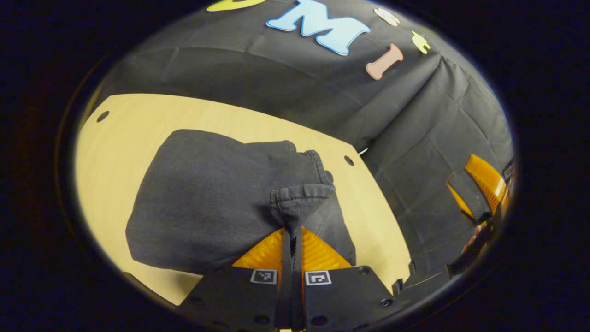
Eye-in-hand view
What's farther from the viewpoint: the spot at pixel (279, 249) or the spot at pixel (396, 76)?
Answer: spot at pixel (396, 76)
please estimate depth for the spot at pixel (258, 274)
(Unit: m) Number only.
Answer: 0.062
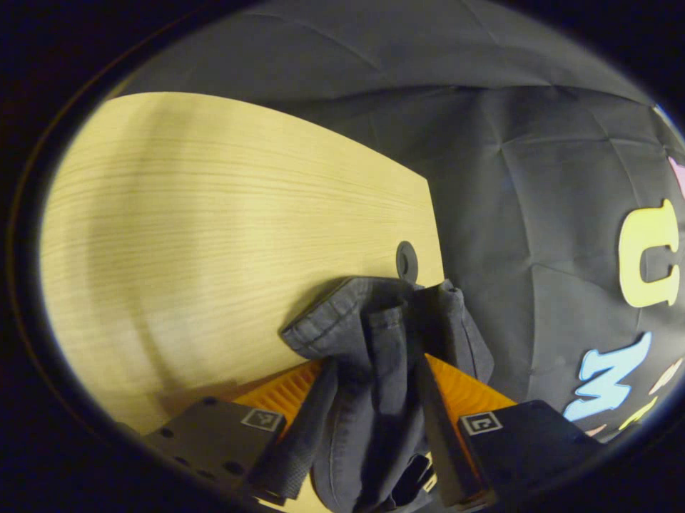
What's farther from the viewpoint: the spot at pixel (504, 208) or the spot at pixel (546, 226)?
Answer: spot at pixel (504, 208)
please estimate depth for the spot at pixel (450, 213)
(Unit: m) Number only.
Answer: 0.587
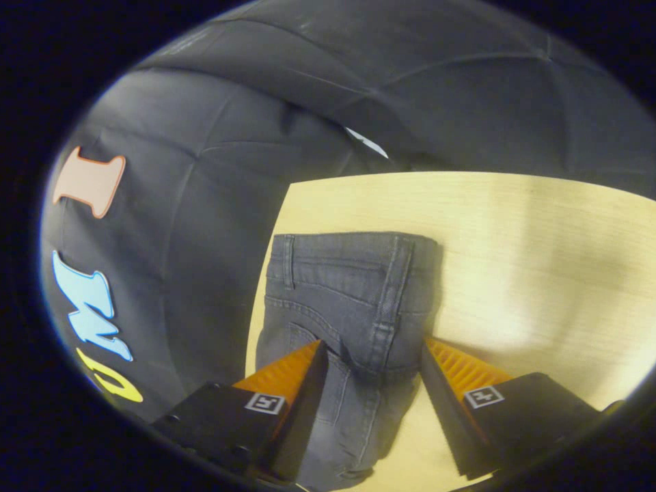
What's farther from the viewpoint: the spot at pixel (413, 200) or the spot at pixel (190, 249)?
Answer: spot at pixel (190, 249)
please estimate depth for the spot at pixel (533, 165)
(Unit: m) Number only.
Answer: 0.265
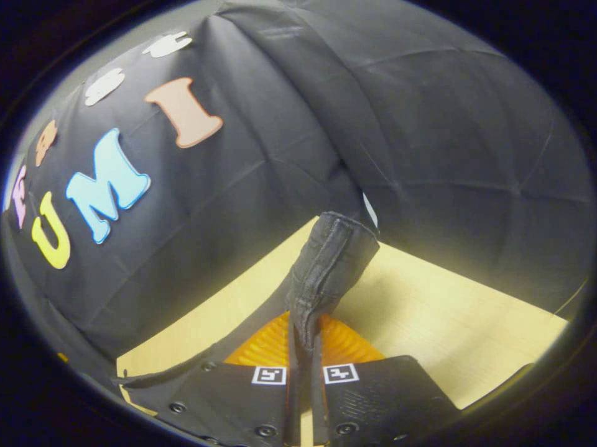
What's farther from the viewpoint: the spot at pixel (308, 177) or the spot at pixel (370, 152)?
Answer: spot at pixel (308, 177)
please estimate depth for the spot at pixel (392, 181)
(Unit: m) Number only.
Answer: 0.527
